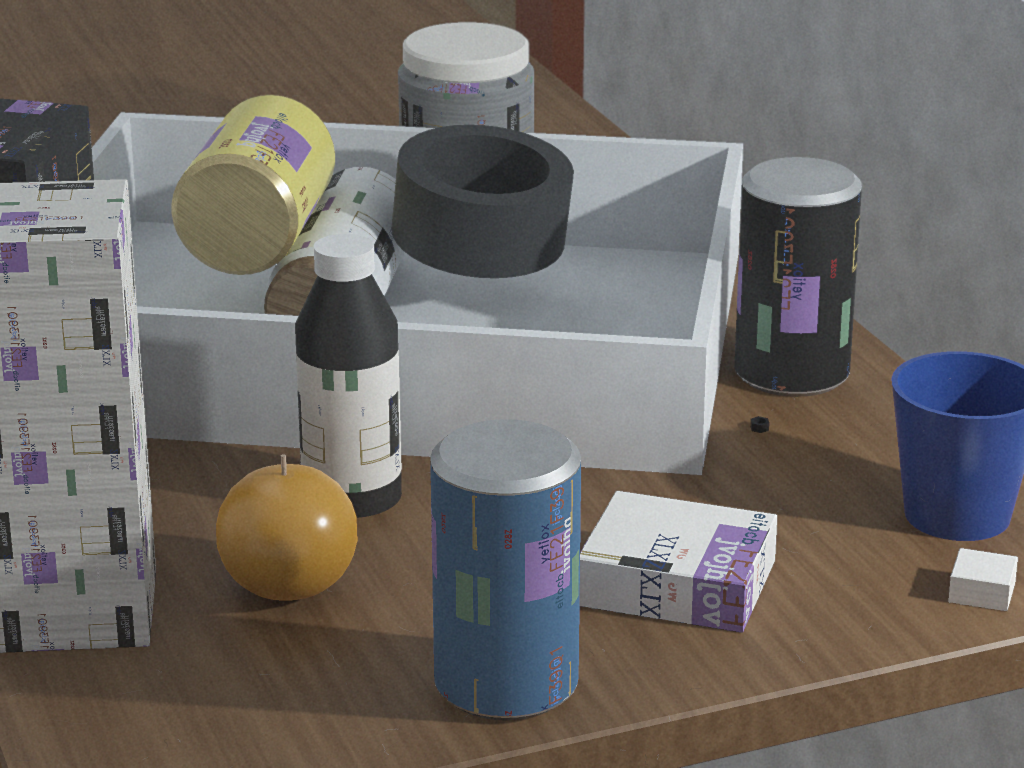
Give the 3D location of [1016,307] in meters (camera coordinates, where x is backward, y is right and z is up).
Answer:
(-1.793, 0.358, 0.054)

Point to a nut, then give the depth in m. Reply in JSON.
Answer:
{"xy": [759, 424], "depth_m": 1.382}

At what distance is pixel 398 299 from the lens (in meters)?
1.54

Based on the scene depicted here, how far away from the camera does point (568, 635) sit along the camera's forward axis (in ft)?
3.69

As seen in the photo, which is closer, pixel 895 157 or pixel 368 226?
pixel 368 226

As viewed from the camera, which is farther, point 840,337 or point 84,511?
point 840,337

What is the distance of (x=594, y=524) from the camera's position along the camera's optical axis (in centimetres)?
129.2

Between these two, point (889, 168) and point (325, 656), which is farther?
point (889, 168)

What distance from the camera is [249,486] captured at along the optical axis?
120.4cm

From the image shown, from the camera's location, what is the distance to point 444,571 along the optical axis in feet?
3.64

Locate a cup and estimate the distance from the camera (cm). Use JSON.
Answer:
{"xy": [960, 452], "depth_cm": 124.6}

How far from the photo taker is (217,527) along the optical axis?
1.21 meters

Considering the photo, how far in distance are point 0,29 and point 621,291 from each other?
70.6cm

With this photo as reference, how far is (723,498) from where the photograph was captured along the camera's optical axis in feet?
4.32

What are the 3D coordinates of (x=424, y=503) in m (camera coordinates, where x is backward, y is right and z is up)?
(-1.312, -0.045, -0.062)

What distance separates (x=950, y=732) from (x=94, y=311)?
107.4cm

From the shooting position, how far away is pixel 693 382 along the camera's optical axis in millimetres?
1317

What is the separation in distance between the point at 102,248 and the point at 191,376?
0.27 metres

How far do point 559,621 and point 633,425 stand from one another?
23.7 cm
